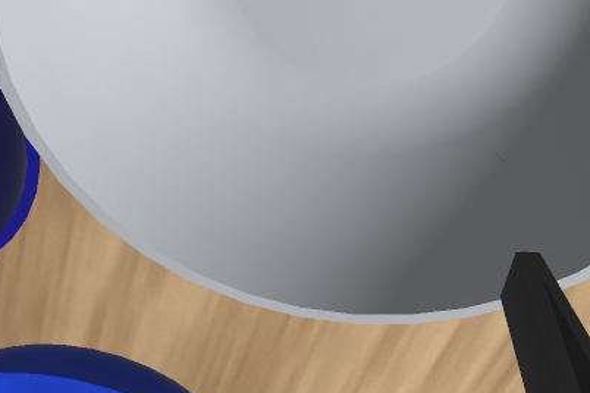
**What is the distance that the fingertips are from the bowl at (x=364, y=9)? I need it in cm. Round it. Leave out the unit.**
7

